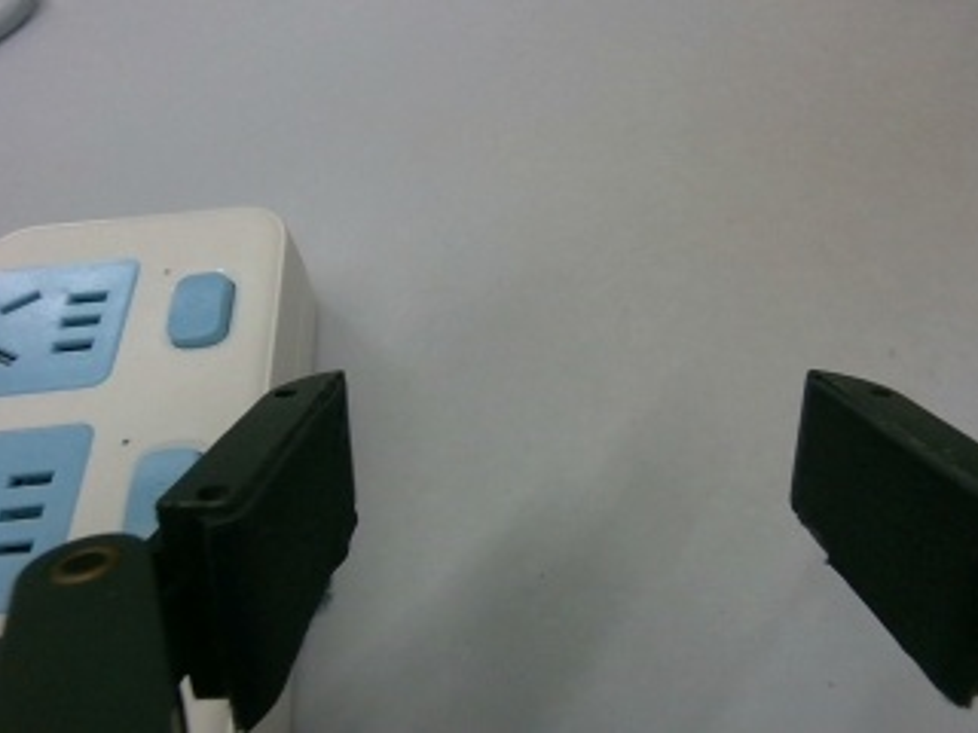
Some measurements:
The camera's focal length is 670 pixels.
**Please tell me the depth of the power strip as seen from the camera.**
around 14 centimetres

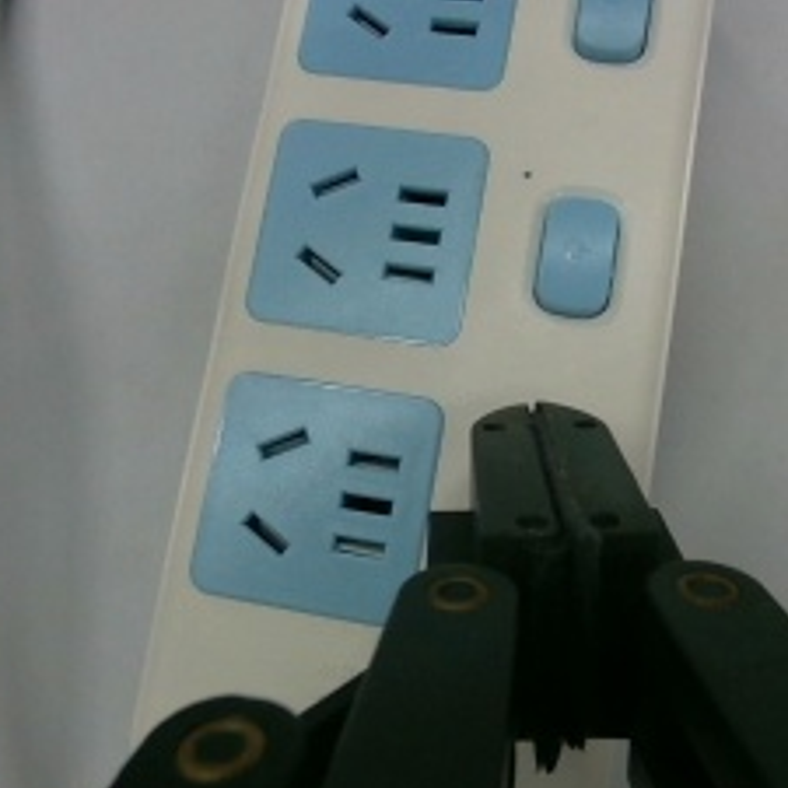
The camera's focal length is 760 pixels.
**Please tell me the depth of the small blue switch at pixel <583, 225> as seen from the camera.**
around 12 centimetres

